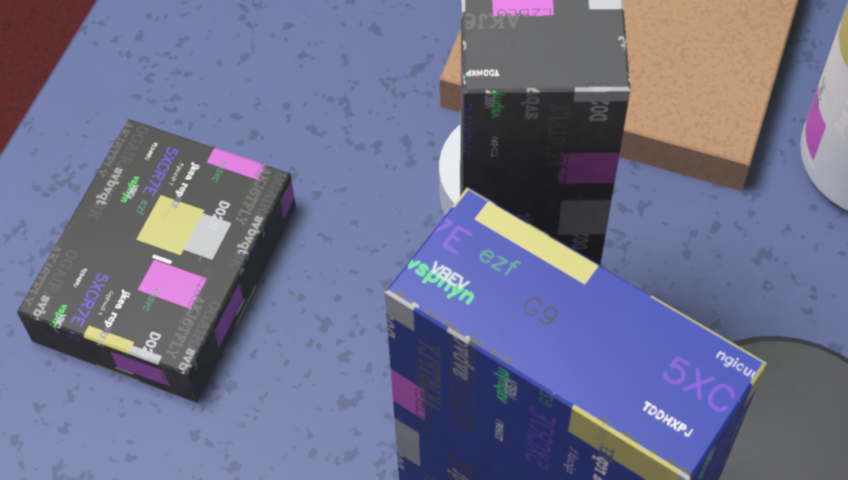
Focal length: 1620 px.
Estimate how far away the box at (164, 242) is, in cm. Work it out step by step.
True span ≈ 9.3 cm
Edges: (102, 367), (213, 147)
Span in pixels = sqrt((213 - 102)^2 + (367 - 147)^2) = 246 px
Distance from the camera = focal length * true span / span in pixels = 1620 * 9.3 / 246 = 61.2 cm
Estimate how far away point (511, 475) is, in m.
0.465
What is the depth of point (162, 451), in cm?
58.1
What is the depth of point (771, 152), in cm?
63.9
